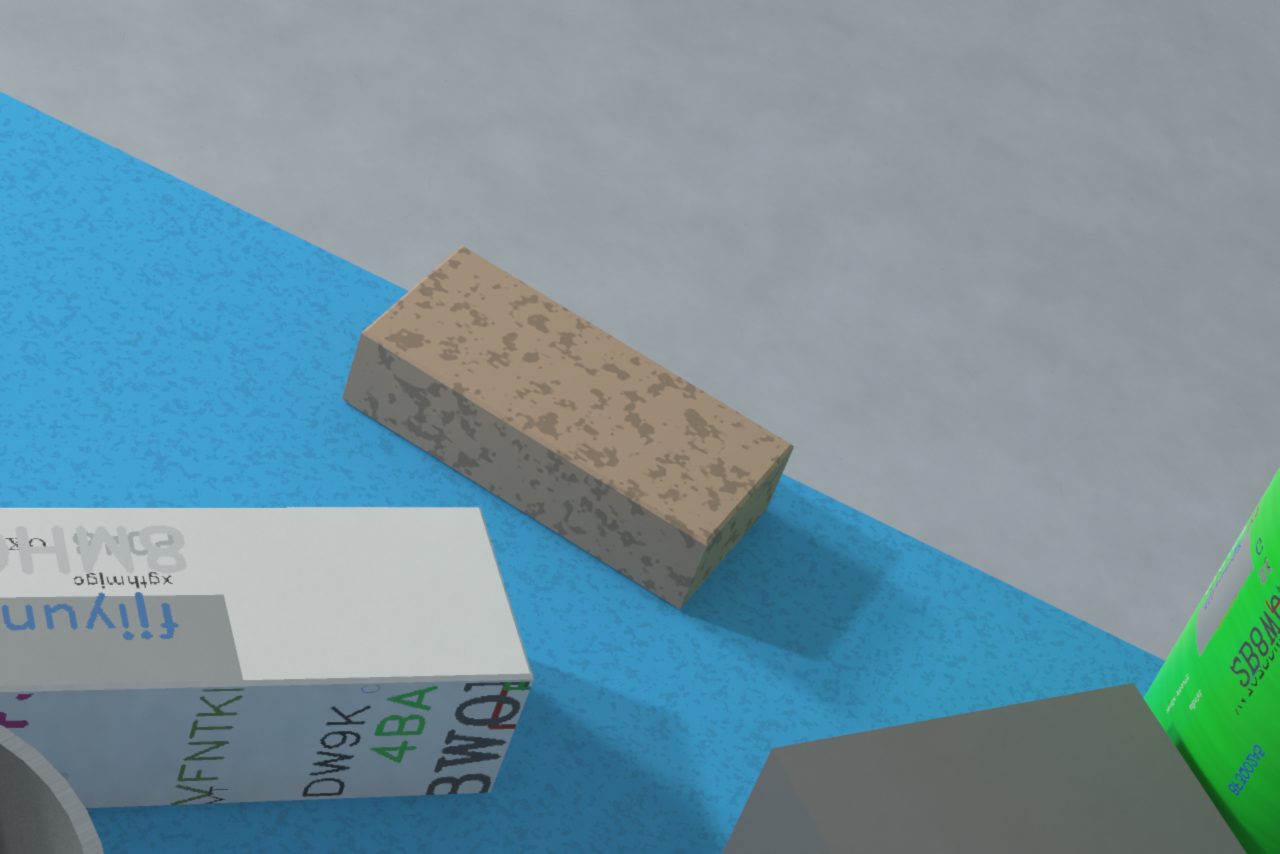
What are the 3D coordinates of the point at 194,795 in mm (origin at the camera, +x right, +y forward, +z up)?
(-84, 580, -70)

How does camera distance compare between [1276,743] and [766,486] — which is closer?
[1276,743]

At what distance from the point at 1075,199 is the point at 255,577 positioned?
5.915 ft

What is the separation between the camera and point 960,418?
2099 millimetres

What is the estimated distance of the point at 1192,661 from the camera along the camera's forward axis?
0.597m

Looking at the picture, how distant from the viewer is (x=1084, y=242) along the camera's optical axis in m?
2.288

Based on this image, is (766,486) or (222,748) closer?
(222,748)

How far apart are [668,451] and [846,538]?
5.3cm

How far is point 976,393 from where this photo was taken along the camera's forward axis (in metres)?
2.124

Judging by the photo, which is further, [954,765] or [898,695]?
[898,695]

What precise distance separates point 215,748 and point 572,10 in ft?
5.866

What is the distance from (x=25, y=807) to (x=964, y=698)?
9.89 inches

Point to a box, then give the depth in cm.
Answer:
(567,424), 65.6 cm

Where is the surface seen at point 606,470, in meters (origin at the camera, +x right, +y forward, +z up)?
(-0.007, 0.649, -0.009)

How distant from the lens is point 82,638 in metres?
0.556

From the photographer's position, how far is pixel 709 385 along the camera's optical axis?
205.1 centimetres

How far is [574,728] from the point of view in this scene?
0.623m

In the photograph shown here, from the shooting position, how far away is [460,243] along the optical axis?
2.085 meters
